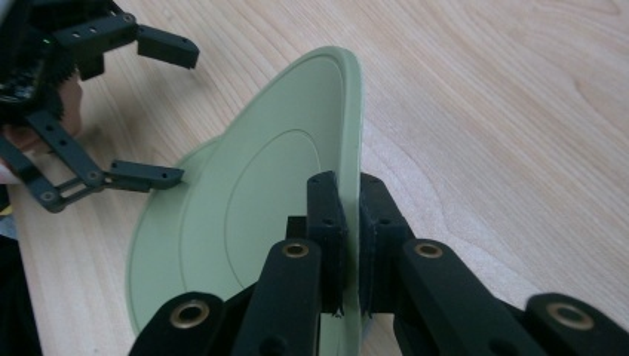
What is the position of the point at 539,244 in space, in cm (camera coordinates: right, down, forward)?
(11.2, 3.3, 15.9)

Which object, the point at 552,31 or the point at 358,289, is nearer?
the point at 358,289

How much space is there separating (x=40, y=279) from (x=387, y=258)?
0.888 feet

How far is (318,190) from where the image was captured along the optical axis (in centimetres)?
9.4

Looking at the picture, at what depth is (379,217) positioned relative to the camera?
0.081 meters

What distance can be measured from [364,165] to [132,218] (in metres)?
0.166

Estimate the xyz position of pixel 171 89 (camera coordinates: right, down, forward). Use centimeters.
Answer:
(-11.6, -7.1, 26.1)

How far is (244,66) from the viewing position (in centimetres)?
24.9

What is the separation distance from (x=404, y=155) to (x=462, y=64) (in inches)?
2.77

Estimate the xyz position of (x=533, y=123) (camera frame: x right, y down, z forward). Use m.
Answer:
(0.122, -0.030, 0.178)

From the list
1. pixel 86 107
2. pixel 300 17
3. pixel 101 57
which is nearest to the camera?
pixel 101 57

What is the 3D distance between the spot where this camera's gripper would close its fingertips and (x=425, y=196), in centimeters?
8.7

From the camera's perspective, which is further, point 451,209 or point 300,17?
point 300,17

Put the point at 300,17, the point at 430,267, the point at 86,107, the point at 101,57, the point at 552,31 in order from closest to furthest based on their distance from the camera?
the point at 430,267 < the point at 552,31 < the point at 101,57 < the point at 300,17 < the point at 86,107

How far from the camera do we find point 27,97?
6.51 inches

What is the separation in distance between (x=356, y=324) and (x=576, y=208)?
145 mm

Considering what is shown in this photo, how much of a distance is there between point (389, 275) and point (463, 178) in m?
0.121

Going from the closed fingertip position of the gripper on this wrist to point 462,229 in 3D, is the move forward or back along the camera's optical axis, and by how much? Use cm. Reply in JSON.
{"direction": "forward", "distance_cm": 5.8}

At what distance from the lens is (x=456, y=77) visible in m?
0.199

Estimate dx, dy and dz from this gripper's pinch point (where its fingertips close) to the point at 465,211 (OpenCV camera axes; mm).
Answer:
(72, 12, 60)

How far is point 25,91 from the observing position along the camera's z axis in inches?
6.50

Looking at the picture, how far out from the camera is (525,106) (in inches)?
7.18

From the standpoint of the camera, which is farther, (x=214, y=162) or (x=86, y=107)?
(x=86, y=107)

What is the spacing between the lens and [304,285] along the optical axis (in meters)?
0.061

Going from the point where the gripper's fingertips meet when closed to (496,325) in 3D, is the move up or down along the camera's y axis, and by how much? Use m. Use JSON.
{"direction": "down", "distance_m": 0.016}

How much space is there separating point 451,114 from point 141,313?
22.4cm

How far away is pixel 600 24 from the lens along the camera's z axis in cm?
18.7
